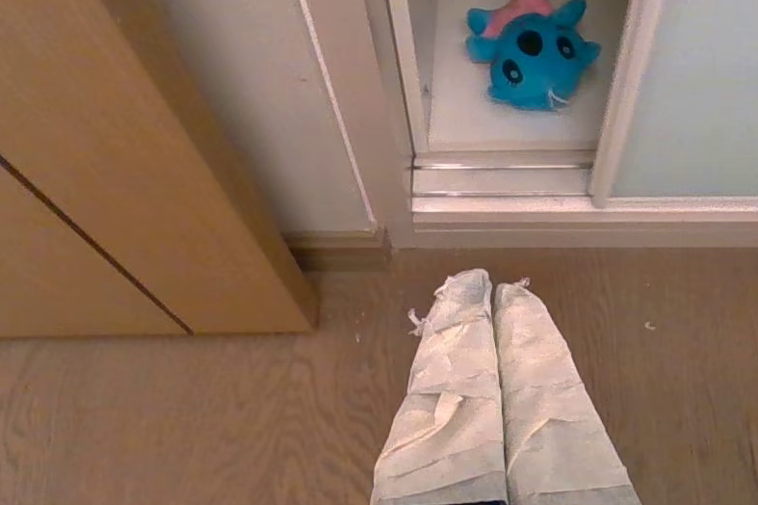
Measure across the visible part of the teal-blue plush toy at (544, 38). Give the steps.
True size ~ 15.7 cm
Endpoints: (490, 77), (585, 9)
Size in pixels = sqrt((585 - 490)**2 + (77 - 9)**2) = 117 px
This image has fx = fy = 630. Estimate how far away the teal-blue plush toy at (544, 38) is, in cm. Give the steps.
Distance = focal length * true size / size in pixels = 630 * 15.7 / 117 = 84.5 cm
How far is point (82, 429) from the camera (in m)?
0.805
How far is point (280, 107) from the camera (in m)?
0.602
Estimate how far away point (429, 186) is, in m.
0.820
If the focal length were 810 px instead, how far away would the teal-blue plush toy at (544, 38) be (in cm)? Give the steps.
Distance = focal length * true size / size in pixels = 810 * 15.7 / 117 = 108.7 cm
